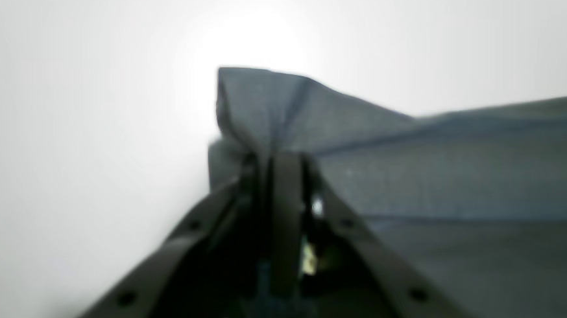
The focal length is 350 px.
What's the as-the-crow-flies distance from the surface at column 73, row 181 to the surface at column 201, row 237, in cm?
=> About 12.2cm
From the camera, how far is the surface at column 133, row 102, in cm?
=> About 16.8cm
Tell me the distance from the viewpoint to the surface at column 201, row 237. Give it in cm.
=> About 8.1cm
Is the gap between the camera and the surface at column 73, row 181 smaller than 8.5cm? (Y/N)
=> N
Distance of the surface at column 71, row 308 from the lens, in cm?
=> About 17.6cm
